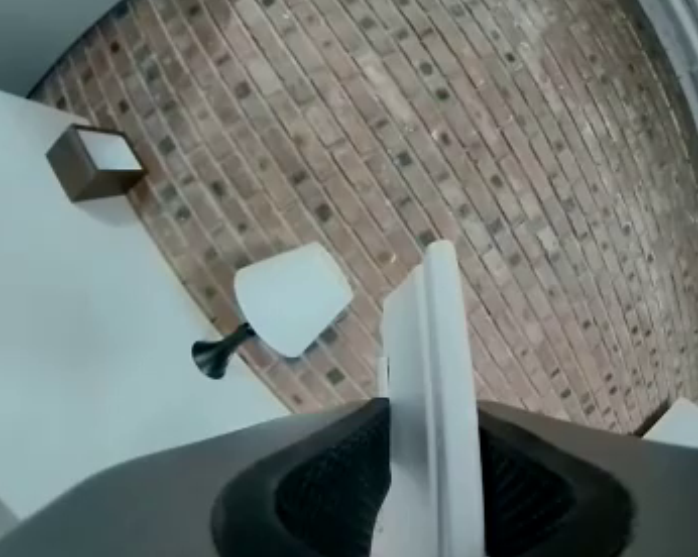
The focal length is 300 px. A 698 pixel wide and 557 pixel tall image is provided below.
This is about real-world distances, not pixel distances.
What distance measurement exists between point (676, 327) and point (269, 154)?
161.9cm

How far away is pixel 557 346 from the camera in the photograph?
0.812 m

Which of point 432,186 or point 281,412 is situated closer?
point 432,186

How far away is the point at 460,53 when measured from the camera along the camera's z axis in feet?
2.072

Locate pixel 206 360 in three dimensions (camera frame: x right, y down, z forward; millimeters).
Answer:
(-318, 182, 667)

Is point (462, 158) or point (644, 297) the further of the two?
point (644, 297)

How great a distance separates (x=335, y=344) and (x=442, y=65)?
783mm

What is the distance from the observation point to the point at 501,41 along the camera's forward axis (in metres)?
0.615

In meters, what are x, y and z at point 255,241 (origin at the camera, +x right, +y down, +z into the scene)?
(-0.232, -0.089, 0.751)

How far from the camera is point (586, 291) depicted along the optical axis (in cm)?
77.0

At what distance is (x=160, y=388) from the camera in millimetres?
536

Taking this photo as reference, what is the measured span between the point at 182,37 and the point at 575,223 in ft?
4.005

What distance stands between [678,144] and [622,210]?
1.438 ft

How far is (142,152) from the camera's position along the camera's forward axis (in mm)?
704

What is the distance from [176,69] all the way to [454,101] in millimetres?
728

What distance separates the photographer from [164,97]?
26.53 inches

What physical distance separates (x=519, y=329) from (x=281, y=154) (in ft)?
2.659

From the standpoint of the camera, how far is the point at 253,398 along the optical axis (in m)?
0.757

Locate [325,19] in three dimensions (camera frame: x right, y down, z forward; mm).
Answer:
(-90, -648, 624)

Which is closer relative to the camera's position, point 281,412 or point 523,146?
point 523,146

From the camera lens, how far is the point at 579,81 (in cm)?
62.5
